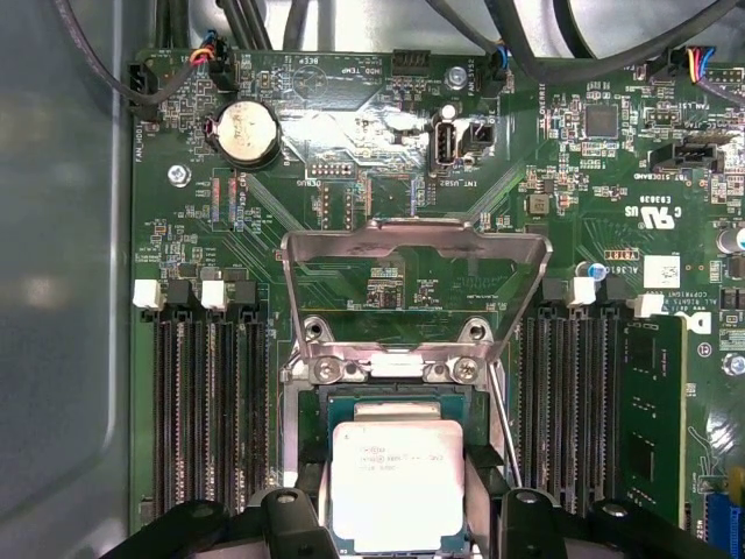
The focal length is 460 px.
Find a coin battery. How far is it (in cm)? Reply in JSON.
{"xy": [247, 131], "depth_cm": 15.3}
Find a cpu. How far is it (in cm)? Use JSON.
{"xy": [398, 482], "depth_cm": 14.9}
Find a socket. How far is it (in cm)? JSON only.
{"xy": [311, 424], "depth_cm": 15.8}
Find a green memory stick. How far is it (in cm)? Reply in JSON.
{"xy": [652, 420], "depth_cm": 14.0}
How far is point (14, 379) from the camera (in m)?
0.108
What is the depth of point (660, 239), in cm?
16.3
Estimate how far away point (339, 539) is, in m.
0.149
